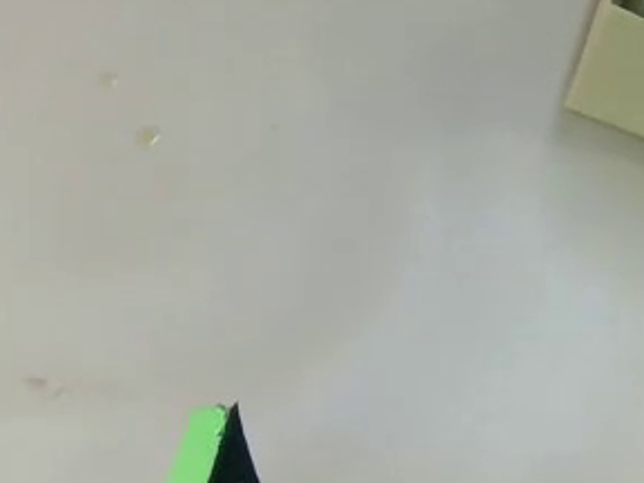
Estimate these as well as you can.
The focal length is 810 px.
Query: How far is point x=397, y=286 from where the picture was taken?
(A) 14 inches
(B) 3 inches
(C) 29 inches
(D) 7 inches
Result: (A)
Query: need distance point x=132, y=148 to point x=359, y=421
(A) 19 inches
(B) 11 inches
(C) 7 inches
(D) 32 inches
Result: (C)
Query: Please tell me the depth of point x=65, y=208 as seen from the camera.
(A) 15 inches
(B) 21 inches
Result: (A)
